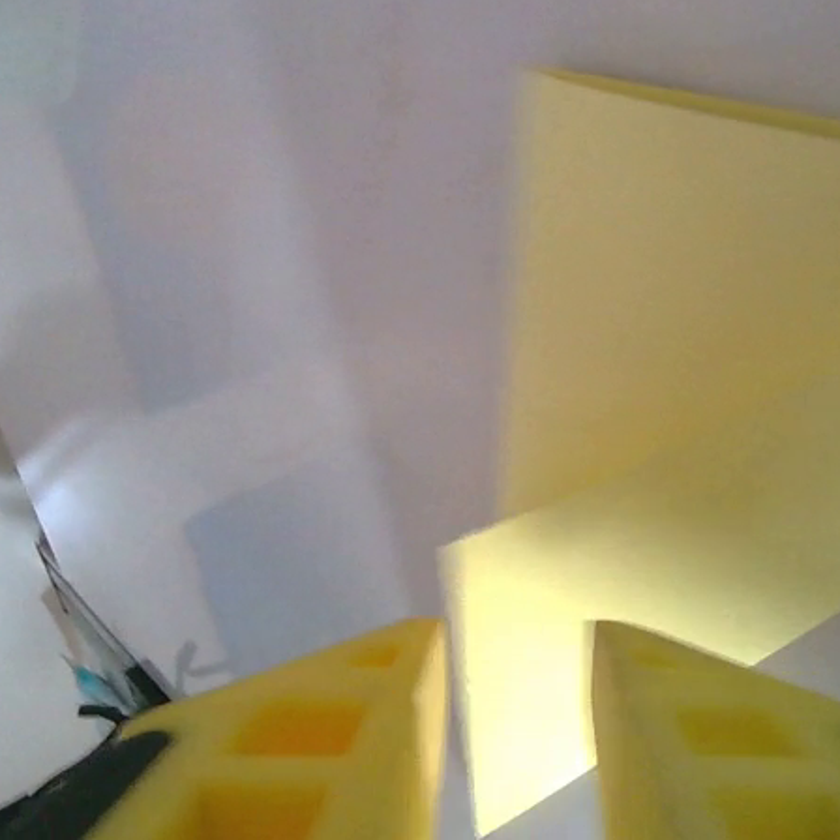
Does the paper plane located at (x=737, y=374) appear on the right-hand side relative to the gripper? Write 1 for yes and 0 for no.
1

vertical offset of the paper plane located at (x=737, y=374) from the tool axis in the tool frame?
up by 30 mm

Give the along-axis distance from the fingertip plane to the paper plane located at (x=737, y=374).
about 20 mm

